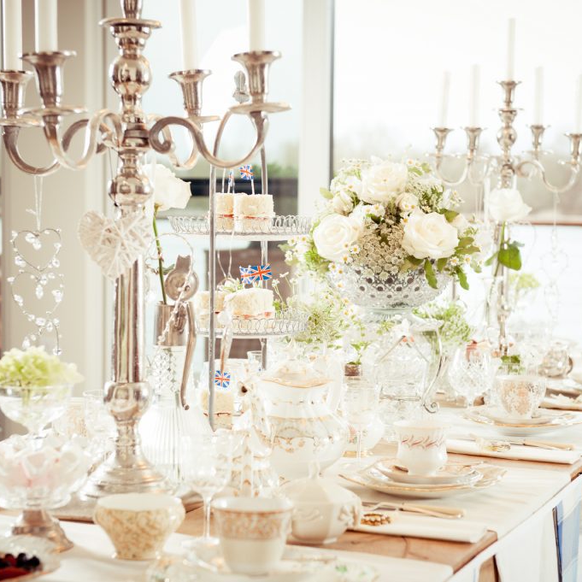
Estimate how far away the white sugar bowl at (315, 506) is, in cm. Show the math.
Endpoints: (284, 496), (358, 496)
Physical size ≈ 10.0 cm
Size in pixels = 358 − 284 = 74 px
Focal length ≈ 1010 px
Depth = focal length × physical size / size in pixels = 1010 × 10.0 / 74 = 136.5 cm
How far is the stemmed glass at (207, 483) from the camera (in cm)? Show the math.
Endpoints: (212, 431), (199, 540)
Physical size ≈ 14.7 cm
Size in pixels = √((212 − 199)² + (540 − 431)²) = 110 px
Depth = focal length × physical size / size in pixels = 1010 × 14.7 / 110 = 135.0 cm
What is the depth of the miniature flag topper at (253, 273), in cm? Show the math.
Endpoints: (240, 275), (272, 273)
Physical size ≈ 7.2 cm
Size in pixels = √((272 − 240)² + (275 − 273)²) = 32 px
Depth = focal length × physical size / size in pixels = 1010 × 7.2 / 32 = 227.2 cm
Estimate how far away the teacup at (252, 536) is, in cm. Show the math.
Endpoints: (212, 512), (292, 512)
Physical size ≈ 9.3 cm
Size in pixels = 292 − 212 = 80 px
Depth = focal length × physical size / size in pixels = 1010 × 9.3 / 80 = 117.4 cm
